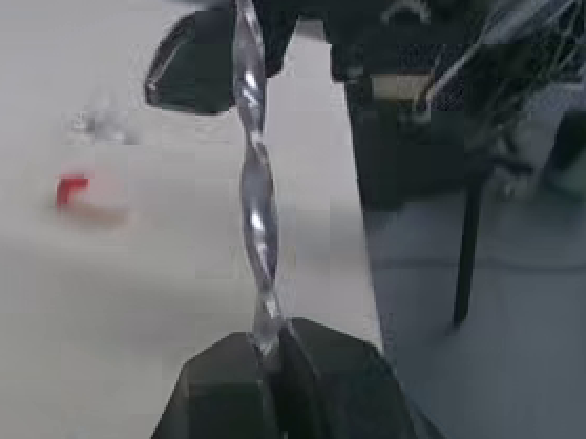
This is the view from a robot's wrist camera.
Let me know the depth of the surface at <80, 234>. Measure in inches. A rough figure will do.
15 inches.

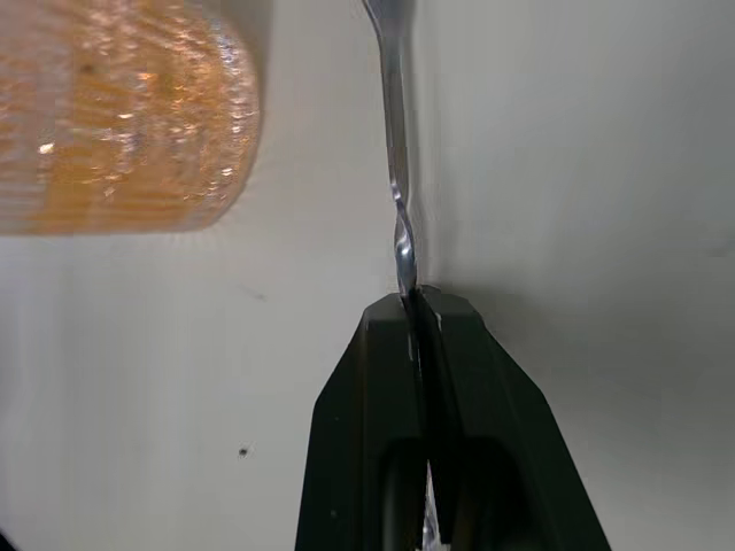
Let me know the depth of the surface at <239, 162>. Measure in inches. A rough figure will do.
5 inches.

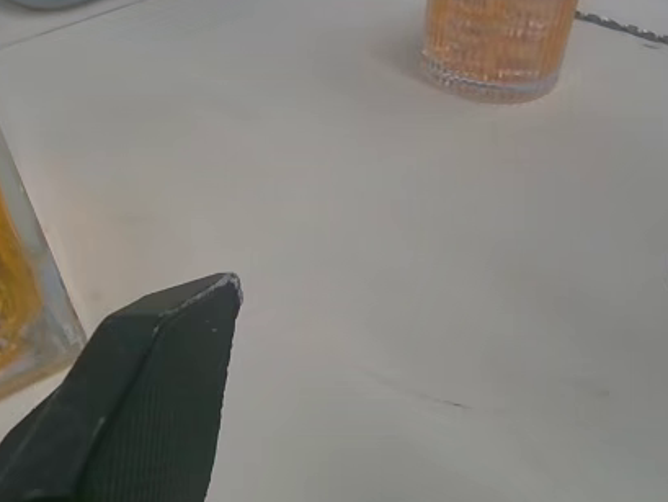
Let me know the depth of the surface at <557, 30>. Measure in inches. A rough figure will do.
11 inches.

